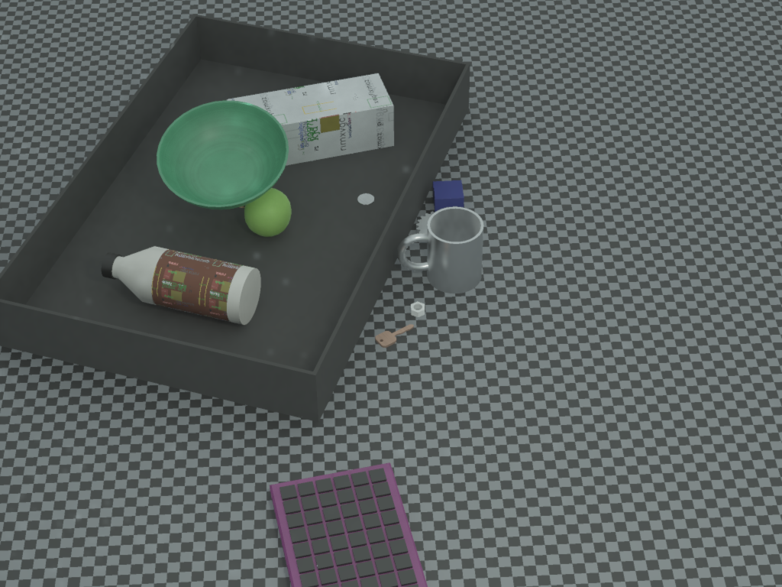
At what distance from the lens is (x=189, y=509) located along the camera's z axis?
1590mm

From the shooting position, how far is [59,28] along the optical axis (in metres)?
2.240

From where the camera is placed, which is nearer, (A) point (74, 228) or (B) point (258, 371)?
(B) point (258, 371)

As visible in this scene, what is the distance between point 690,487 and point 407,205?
19.70 inches

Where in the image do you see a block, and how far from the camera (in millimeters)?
(447,194), 1919 millimeters

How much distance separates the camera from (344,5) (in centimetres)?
227.6

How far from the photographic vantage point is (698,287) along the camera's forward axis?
182.5 cm

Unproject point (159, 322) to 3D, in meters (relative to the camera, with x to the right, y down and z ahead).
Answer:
(-0.271, 0.034, 1.787)

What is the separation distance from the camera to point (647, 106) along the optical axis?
208.6cm

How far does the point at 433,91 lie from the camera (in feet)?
6.828

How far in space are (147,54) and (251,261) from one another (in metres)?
0.480

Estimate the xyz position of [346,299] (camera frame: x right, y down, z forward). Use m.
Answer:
(-0.053, 0.008, 1.811)

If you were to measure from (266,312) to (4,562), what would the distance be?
0.431 m

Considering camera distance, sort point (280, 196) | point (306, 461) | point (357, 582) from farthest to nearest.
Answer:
point (280, 196), point (306, 461), point (357, 582)

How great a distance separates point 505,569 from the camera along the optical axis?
153.0 cm

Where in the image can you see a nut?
[419,306]

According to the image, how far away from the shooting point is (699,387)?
5.601 feet

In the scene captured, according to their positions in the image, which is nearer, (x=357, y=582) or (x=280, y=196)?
(x=357, y=582)

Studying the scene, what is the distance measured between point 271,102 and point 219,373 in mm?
460
